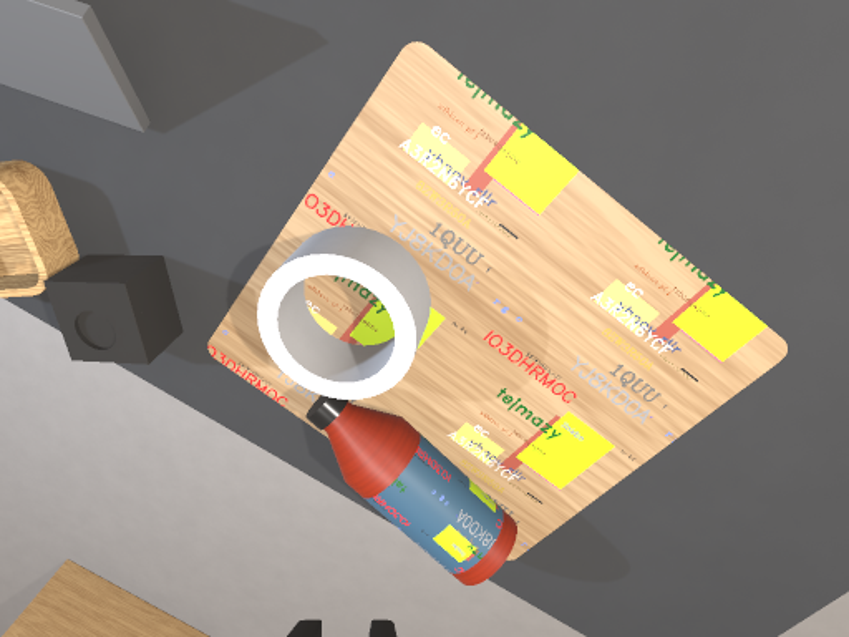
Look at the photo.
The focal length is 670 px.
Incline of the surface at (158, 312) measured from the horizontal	90°
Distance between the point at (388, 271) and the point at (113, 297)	19 cm
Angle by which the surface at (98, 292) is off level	1°
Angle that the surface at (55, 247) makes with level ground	90°
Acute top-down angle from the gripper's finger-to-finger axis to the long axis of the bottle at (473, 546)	44°
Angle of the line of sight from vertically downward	30°
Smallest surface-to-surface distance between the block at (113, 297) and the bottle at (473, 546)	11 cm
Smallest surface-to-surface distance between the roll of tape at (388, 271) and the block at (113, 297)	9 cm
